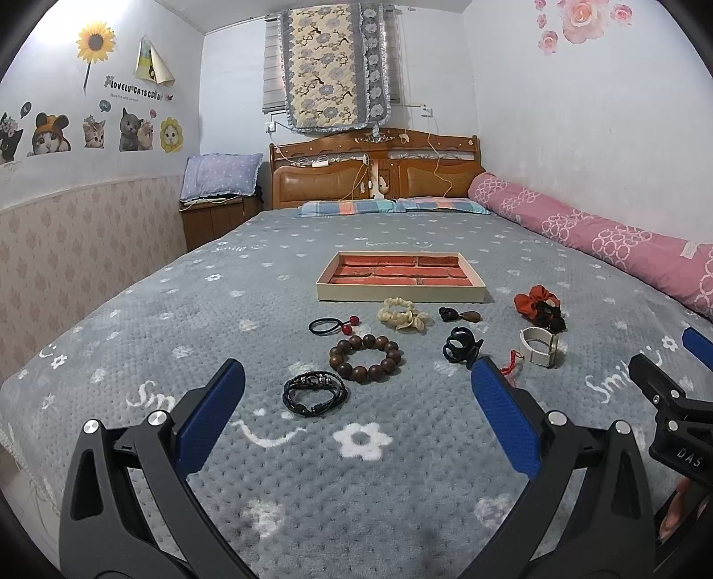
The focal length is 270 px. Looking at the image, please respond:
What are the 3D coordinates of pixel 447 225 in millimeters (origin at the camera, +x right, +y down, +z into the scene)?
(456, -292, 1308)

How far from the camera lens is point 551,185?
1.24 metres

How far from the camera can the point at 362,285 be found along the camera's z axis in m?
0.52

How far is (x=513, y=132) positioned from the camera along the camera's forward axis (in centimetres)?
151.0

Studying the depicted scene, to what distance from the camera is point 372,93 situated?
6.041ft

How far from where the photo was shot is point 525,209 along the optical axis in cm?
127.9

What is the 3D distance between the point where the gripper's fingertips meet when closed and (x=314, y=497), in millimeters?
144

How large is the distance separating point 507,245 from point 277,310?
86.0 centimetres

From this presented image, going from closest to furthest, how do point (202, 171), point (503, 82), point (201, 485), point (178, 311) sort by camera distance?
point (201, 485) < point (178, 311) < point (503, 82) < point (202, 171)

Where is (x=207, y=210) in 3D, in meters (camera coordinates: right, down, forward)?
(-1.162, -0.574, 1.876)

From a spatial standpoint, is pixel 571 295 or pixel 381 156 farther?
pixel 381 156

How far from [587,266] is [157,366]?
3.682ft

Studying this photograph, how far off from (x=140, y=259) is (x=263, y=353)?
66.27 inches

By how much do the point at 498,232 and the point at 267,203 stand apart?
5.858 feet

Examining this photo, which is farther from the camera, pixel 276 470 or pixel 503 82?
pixel 503 82

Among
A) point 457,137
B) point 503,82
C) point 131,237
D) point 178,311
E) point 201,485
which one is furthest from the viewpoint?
point 457,137

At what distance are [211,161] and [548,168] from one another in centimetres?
243.5

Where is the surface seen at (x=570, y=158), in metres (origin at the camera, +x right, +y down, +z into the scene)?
(1.137, -0.666, 1.021)

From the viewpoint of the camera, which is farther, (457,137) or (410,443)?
(457,137)

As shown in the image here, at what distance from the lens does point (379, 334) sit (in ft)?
1.39

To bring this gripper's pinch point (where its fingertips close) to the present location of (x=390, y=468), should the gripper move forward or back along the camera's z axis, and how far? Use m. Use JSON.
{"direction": "forward", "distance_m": 0.068}

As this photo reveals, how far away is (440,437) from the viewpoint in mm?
226

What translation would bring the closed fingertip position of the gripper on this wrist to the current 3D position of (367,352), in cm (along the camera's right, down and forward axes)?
(1.6, 6.2, 25.2)

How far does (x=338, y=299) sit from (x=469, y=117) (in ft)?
7.70

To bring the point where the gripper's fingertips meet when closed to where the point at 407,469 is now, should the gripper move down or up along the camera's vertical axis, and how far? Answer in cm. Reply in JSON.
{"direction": "down", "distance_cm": 12.5}

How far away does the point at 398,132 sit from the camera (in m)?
2.04

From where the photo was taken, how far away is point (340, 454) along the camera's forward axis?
0.21 m
